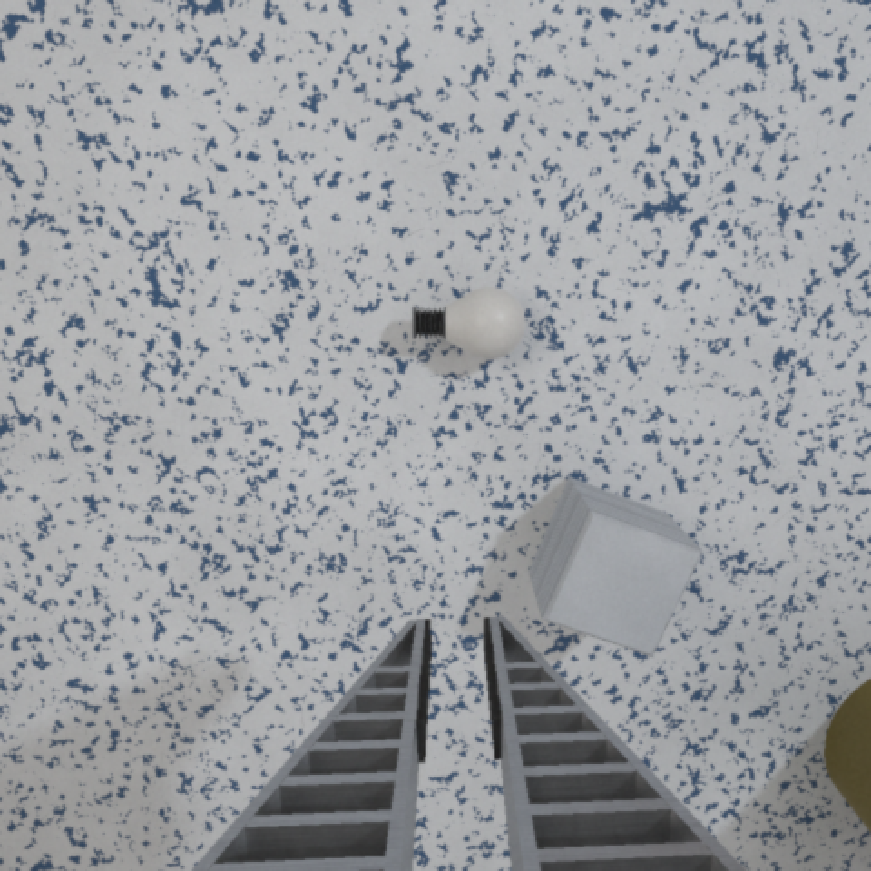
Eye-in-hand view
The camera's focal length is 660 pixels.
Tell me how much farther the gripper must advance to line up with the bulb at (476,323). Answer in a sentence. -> Along the gripper's pointing direction, the bulb at (476,323) lies ahead of the fingertips by 9.5 centimeters.
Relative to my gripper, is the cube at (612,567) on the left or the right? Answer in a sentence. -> Horizontally, the cube at (612,567) is offset from the gripper to the right.
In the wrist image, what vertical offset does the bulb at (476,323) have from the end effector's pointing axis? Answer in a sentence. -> In the wrist view, the vertical jog that puts the tool tip in line with the bulb at (476,323) is 6.3 centimeters up.
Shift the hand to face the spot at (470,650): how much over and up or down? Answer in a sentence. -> You point straight at the spot at (470,650) after moving 0.6 centimeters right and 7.2 centimeters down.
